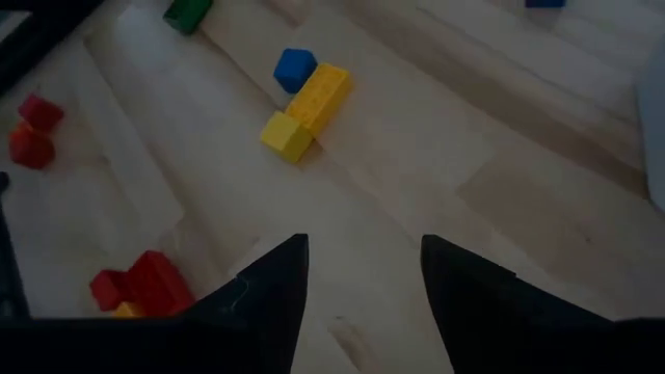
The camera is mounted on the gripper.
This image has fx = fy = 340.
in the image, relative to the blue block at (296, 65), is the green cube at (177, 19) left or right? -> left
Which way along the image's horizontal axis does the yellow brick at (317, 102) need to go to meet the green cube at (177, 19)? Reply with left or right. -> left
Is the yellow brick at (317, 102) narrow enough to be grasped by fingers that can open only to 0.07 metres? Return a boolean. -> True
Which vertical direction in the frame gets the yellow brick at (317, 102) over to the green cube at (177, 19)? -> up
